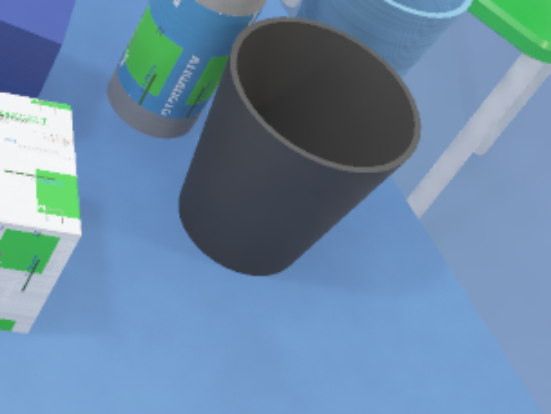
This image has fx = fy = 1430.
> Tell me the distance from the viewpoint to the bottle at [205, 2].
About 25.2 inches
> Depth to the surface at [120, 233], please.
About 25.6 inches
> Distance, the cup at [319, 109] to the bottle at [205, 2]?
About 3.1 inches
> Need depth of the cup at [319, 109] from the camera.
About 26.7 inches
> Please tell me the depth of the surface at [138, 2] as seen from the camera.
About 29.9 inches
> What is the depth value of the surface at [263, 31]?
About 25.3 inches
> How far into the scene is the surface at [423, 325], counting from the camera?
About 27.5 inches
